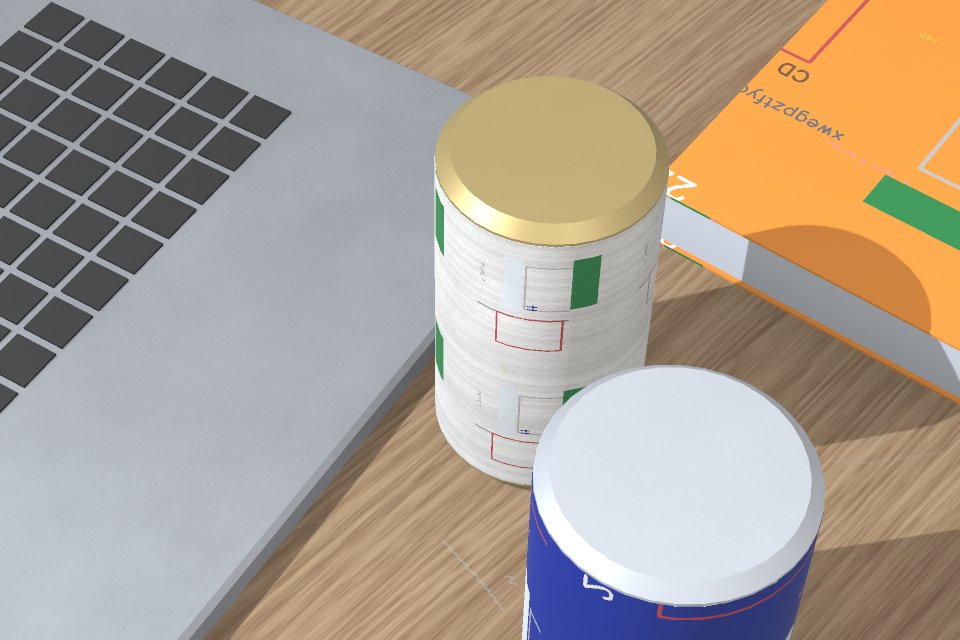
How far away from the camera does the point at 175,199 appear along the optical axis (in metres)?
0.687

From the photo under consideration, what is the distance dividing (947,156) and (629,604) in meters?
0.274

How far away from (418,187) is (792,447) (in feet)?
0.756

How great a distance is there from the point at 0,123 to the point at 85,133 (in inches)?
1.22

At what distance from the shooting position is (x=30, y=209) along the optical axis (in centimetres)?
68.3

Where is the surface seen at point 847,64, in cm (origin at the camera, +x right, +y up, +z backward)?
(13.3, 9.3, -71.8)

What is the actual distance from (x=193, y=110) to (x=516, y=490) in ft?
0.643

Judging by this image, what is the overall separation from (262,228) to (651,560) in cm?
24.8

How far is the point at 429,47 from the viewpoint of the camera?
0.758 m

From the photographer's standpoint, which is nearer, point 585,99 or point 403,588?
point 585,99

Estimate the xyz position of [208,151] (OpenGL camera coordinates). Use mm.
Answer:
(-96, 60, -702)

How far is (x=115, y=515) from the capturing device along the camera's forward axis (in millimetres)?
603

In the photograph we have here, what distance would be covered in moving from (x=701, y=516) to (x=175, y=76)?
1.055ft

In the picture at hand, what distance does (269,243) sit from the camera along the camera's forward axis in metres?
0.676

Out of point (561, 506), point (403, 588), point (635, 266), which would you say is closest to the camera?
point (561, 506)

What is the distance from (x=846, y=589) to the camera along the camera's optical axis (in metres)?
0.604

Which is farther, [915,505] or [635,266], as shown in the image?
[915,505]

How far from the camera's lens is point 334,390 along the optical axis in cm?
63.5

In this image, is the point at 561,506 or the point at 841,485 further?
the point at 841,485

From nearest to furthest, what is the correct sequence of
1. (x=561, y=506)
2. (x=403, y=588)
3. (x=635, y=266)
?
1. (x=561, y=506)
2. (x=635, y=266)
3. (x=403, y=588)

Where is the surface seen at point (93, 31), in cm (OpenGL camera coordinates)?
(-14.5, 10.8, -74.1)

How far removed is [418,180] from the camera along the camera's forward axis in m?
0.696

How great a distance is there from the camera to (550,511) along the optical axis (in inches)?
19.33
